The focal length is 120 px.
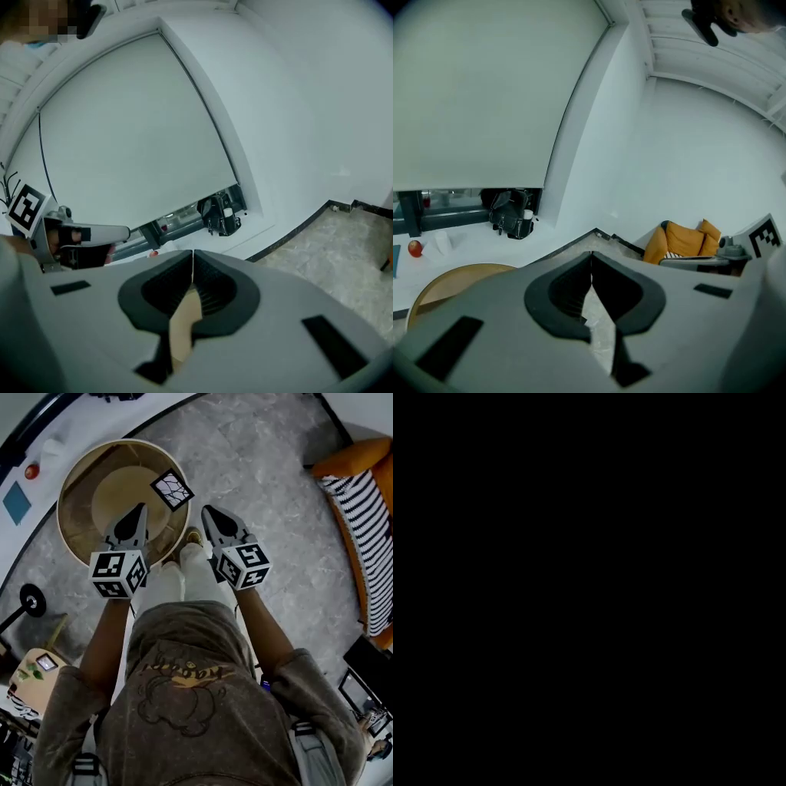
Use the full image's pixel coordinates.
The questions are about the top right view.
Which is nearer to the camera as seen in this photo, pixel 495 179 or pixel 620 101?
pixel 495 179

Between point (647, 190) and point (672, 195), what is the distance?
346 millimetres

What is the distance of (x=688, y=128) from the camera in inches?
44.84

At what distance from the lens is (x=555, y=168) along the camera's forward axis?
864mm

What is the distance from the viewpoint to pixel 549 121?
705mm

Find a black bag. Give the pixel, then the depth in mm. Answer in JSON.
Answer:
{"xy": [511, 213], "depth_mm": 645}

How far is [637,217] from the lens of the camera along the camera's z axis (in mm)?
1572

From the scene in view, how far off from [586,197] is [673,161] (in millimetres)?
1234

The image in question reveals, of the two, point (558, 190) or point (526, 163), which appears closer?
point (526, 163)

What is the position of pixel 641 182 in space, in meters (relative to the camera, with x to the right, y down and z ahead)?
(0.715, -0.197, 1.512)

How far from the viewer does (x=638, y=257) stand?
151.3cm

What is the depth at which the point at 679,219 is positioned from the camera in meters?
1.300

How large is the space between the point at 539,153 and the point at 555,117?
28.4 cm

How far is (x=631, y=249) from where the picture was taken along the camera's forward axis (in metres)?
1.659

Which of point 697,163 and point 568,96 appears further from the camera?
point 697,163

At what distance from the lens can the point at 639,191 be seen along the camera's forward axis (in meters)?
1.535

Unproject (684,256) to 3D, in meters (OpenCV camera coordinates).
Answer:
(1.150, 0.722, 1.066)

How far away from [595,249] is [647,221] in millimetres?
815
